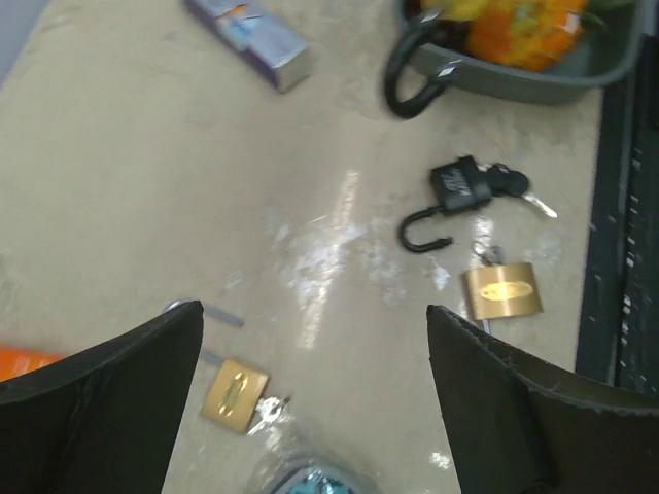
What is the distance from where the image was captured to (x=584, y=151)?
1.444 feet

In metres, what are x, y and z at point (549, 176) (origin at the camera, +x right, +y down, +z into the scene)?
(0.232, -0.080, 0.433)

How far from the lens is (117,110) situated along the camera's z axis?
47.2 cm

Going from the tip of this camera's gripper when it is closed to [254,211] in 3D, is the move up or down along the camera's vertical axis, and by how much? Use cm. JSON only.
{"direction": "up", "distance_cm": 6.6}

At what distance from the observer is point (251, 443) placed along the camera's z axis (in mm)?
370

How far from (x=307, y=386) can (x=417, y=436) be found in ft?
0.366

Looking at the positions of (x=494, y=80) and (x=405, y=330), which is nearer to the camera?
(x=405, y=330)

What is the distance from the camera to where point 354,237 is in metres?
0.420

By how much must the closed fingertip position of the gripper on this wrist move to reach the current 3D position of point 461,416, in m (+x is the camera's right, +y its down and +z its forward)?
(0.043, 0.022, -0.037)

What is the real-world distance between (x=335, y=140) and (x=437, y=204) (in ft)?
0.440

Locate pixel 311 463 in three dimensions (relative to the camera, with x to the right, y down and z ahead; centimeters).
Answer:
(-2.0, 17.6, 32.9)

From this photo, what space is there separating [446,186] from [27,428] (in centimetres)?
38.9

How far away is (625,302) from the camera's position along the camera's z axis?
1.288ft

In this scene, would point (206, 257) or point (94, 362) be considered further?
point (206, 257)

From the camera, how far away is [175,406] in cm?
12.2

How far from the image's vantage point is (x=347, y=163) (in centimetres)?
44.4

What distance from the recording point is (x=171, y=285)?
41.2cm

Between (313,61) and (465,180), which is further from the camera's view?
(313,61)

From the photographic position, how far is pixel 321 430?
0.371 metres

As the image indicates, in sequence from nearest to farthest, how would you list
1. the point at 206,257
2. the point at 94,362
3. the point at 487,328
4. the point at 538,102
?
the point at 94,362, the point at 487,328, the point at 206,257, the point at 538,102

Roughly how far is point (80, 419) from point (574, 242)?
45.0cm

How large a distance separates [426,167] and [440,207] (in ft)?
0.184

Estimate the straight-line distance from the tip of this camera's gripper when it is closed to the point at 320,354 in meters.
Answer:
0.253

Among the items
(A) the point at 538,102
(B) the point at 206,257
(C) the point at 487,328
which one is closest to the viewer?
(C) the point at 487,328

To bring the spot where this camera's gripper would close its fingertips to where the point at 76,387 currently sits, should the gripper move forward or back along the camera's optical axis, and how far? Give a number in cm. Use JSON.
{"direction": "back", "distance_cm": 7.2}

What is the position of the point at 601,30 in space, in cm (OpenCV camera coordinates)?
(29.5, -24.4, 44.0)

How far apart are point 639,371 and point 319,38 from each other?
49.7 centimetres
